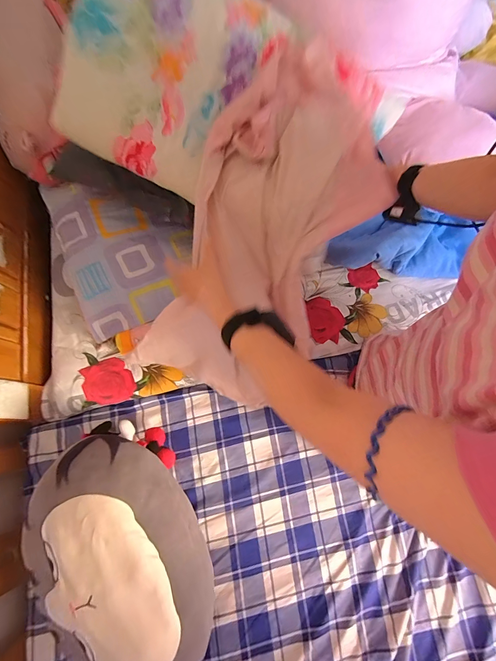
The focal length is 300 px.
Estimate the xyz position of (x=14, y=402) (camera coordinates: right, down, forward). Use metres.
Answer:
(-0.511, 0.160, 0.706)

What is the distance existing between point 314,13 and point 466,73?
577mm

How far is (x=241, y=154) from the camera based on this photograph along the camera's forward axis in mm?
555

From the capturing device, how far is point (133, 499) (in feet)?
1.848

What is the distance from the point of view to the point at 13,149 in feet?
2.743

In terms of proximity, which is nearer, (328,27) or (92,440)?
(92,440)

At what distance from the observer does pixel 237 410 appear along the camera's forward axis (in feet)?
2.612

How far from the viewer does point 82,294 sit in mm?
786

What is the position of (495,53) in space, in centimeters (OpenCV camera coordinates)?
(97.3, -108.1, 113.4)

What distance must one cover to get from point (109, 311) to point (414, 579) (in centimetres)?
95.6

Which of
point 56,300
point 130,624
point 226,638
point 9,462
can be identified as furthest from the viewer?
point 56,300

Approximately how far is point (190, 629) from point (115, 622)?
13.0 centimetres

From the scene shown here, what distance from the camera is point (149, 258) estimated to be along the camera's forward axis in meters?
0.788

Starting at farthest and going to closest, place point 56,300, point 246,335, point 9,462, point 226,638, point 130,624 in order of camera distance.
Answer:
1. point 56,300
2. point 9,462
3. point 226,638
4. point 130,624
5. point 246,335

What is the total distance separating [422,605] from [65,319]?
1.112m

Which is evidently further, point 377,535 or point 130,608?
point 377,535

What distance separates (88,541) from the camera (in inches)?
21.16

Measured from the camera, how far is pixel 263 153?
20.43 inches

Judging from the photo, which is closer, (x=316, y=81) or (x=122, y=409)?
(x=316, y=81)

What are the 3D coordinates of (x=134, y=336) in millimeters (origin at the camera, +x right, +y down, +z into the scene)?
(-281, 16, 786)

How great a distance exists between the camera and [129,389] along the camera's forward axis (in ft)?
2.621

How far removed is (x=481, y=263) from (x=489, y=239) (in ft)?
0.074

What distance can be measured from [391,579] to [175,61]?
114.6 cm
